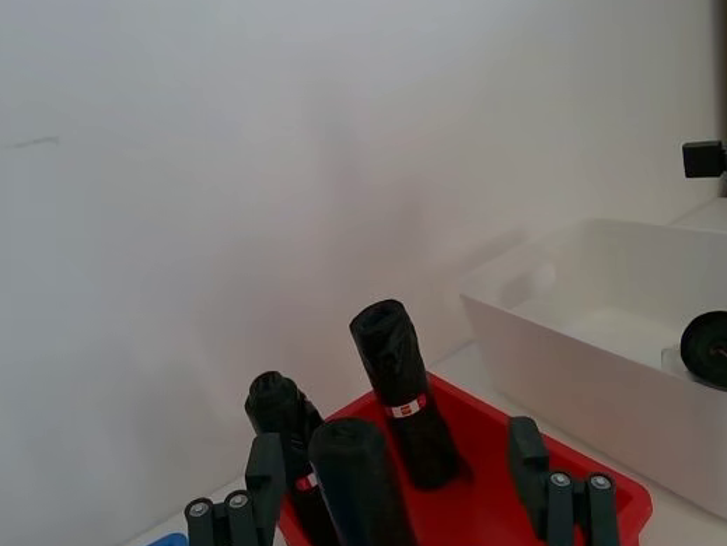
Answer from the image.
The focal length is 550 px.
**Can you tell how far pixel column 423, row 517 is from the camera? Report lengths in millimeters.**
about 432 millimeters

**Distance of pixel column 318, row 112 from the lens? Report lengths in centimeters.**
about 51.4 centimeters

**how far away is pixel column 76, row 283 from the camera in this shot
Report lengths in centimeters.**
about 44.4 centimeters

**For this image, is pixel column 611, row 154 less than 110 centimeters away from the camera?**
yes

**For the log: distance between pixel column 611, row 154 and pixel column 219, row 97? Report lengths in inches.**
about 19.6 inches

